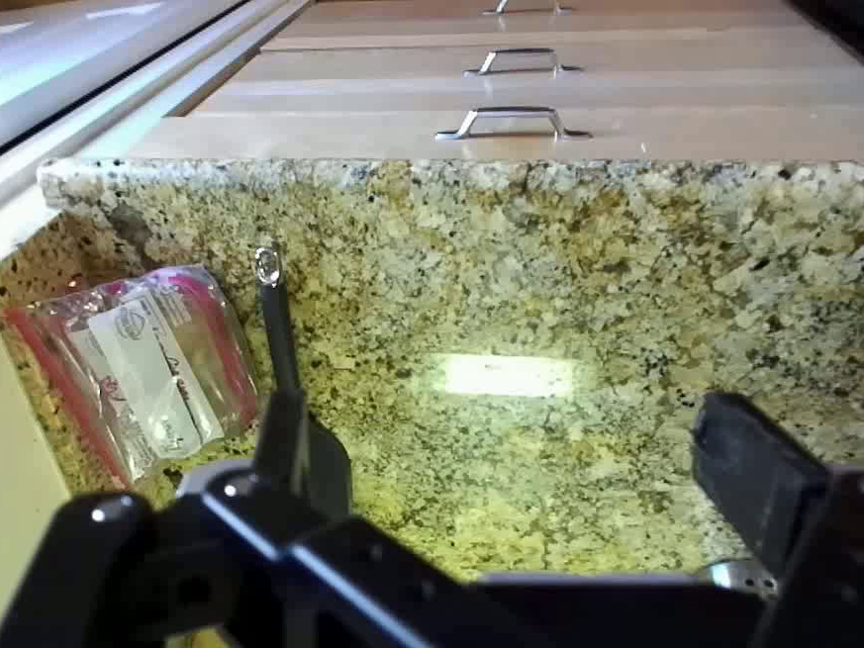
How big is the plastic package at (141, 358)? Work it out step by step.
Physical span ≈ 17.0 cm
Edge pixels: (106, 283), (187, 455)
Span in pixels = sqrt((187 - 106)^2 + (455 - 283)^2) = 190 px
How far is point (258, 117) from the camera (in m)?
0.704
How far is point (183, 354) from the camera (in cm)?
60.6
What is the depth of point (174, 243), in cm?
61.4
